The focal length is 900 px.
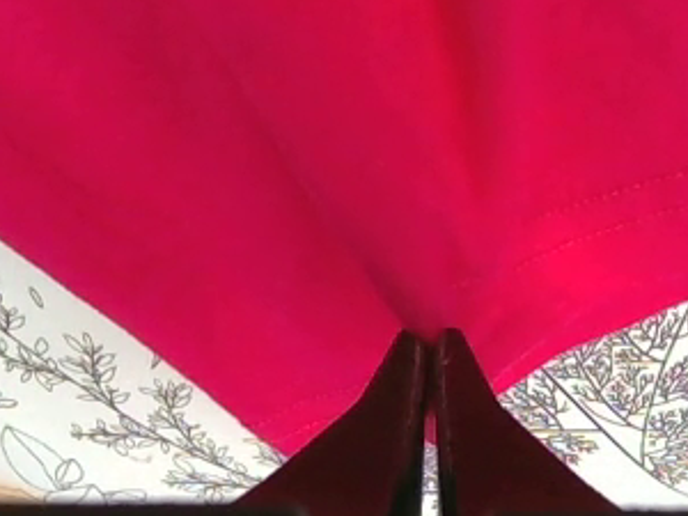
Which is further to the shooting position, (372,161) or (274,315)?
(274,315)

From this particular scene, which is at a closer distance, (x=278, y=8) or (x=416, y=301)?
(x=278, y=8)

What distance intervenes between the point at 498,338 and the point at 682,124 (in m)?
0.051

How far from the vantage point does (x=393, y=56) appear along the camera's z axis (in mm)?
137

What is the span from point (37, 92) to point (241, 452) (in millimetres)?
105

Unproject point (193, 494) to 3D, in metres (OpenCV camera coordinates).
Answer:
(-0.038, 0.060, 0.236)

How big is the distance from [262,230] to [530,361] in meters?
0.057

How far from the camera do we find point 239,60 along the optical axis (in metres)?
0.145

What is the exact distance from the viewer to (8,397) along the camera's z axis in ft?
0.708

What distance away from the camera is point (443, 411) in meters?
0.104

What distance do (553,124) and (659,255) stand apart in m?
0.035

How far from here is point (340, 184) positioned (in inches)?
6.04

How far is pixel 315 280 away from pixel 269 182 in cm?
2.4

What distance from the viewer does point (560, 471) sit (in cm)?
8.7

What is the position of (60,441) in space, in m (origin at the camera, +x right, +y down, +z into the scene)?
(-0.067, 0.044, 0.225)

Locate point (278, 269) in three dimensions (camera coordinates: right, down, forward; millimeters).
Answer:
(-12, 2, 177)

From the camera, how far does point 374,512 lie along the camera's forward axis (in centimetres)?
7.6

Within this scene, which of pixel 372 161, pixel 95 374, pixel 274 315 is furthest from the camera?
pixel 95 374

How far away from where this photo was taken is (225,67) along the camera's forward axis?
0.149 meters

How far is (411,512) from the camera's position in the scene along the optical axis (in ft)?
0.249

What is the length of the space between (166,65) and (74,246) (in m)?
0.044

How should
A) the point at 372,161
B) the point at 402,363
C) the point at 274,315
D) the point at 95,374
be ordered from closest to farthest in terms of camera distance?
the point at 402,363 → the point at 372,161 → the point at 274,315 → the point at 95,374

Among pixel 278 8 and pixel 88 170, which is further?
pixel 88 170
